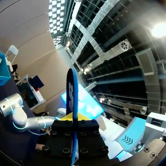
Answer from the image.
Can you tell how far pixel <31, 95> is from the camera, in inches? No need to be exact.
54in

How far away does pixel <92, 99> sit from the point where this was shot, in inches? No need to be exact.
69in

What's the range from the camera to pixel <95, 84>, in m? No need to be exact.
6.84m

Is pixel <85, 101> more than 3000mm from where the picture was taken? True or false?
false

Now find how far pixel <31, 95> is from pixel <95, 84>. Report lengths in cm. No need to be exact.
593cm

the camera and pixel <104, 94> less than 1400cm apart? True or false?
true

